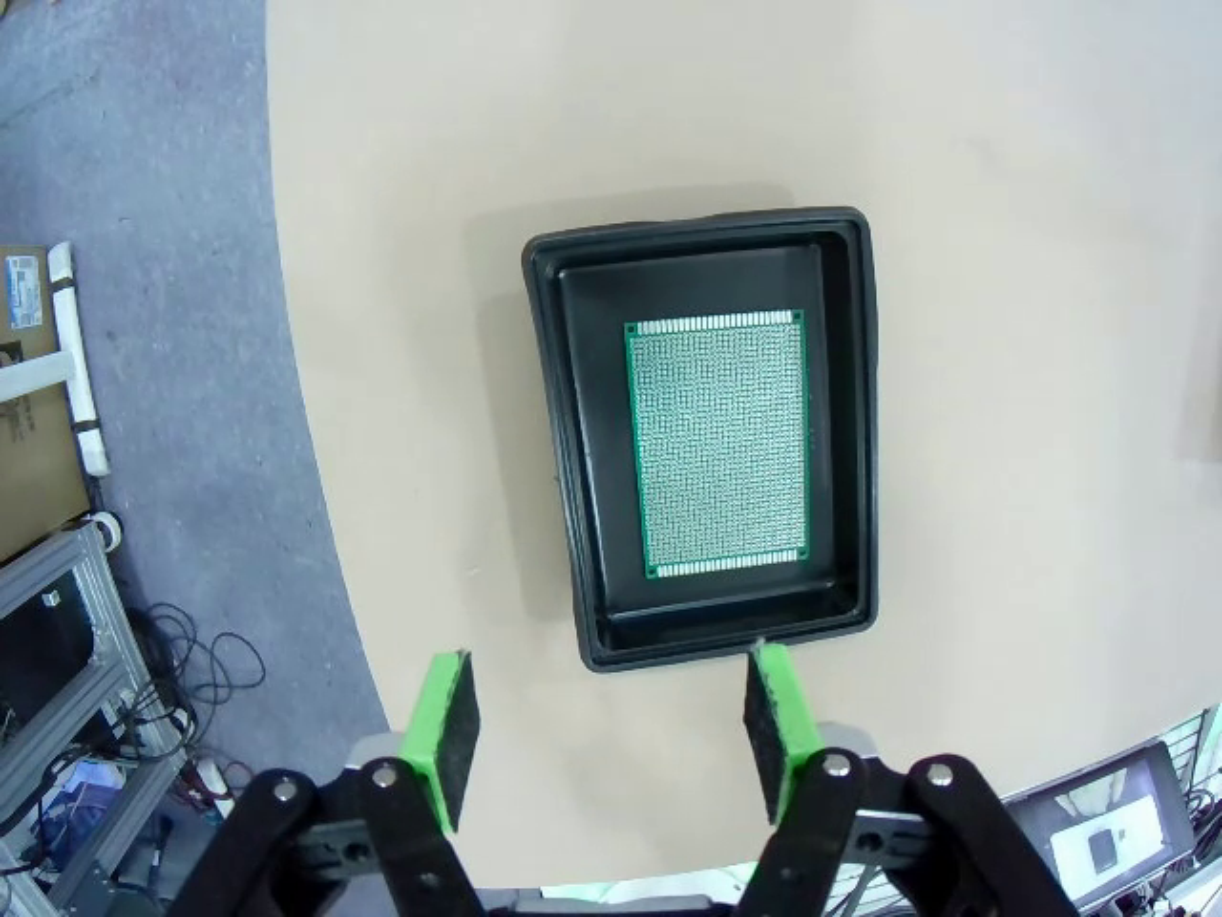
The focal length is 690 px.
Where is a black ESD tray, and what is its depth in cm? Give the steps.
Position in the image: (600, 277)
Opposite edges: (556, 455), (875, 410)
Size in the image = √((875 − 556)² + (455 − 410)²) = 322 px
Physical size ≈ 13.3 cm
Distance = focal length × physical size ÷ size in the image = 690 × 13.3 ÷ 322 = 28.5 cm
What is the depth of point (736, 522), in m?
0.31
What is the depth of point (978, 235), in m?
0.28
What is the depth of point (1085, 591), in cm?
34.3
